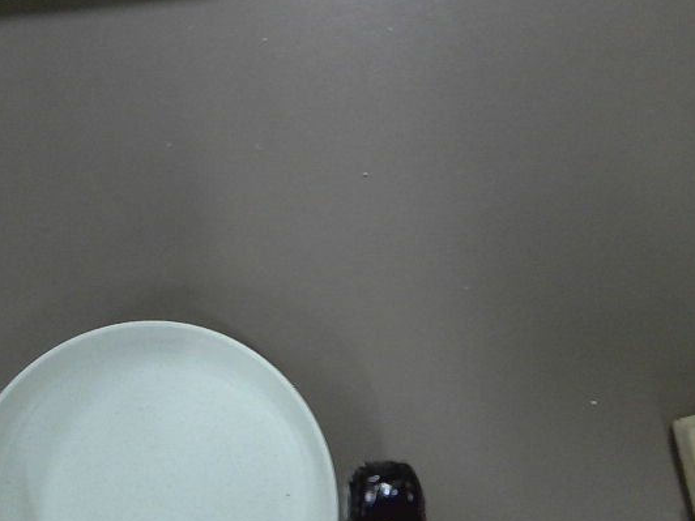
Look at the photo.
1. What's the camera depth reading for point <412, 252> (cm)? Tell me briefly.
The camera is 36.7 centimeters from point <412, 252>.
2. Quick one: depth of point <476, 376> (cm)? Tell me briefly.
36.4 centimeters, roughly.
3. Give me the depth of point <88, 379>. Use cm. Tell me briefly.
I'd estimate 33.8 centimeters.
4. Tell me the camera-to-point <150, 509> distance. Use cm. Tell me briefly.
Depth: 33.9 centimeters.
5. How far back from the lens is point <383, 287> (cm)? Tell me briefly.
Point <383, 287> sits about 36.4 centimeters away.
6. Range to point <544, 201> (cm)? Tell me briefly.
Depth: 37.6 centimeters.
